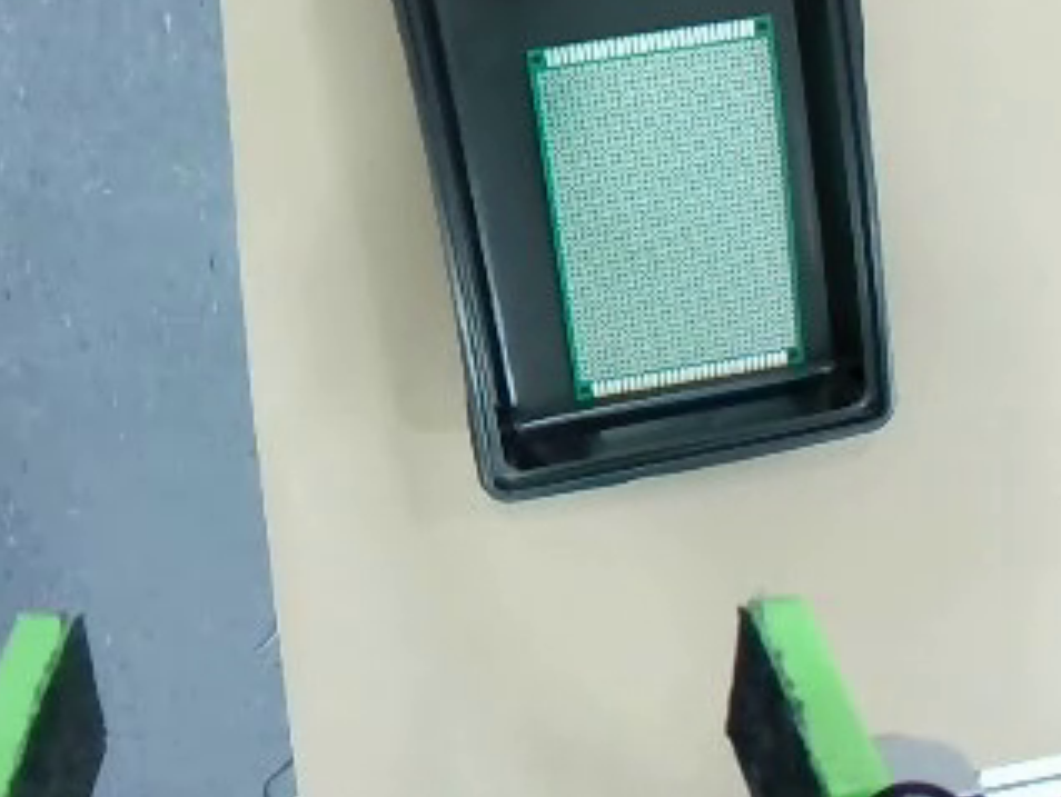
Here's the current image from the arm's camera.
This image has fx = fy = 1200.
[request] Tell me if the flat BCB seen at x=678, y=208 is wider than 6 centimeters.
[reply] yes
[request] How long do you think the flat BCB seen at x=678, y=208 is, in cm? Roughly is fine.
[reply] 12 centimeters
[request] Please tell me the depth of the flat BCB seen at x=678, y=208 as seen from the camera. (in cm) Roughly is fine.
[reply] 39 centimeters
